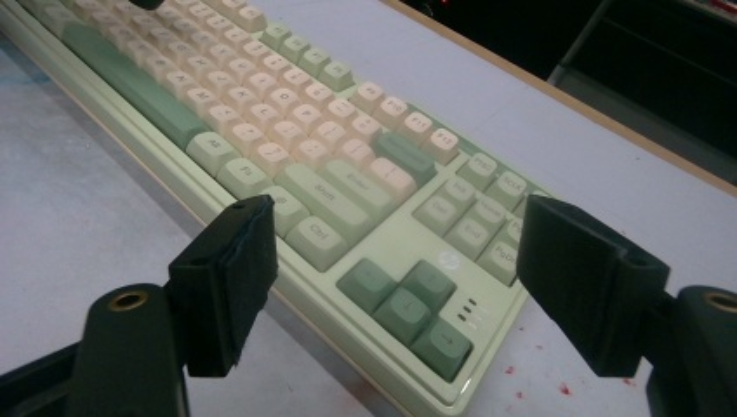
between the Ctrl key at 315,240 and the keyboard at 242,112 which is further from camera The keyboard is more distant.
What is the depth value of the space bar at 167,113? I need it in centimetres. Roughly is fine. About 19 cm from the camera.
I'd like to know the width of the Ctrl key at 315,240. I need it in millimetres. Just about 22 mm.
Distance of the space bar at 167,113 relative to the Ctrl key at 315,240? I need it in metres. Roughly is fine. Straight line: 0.10 m.
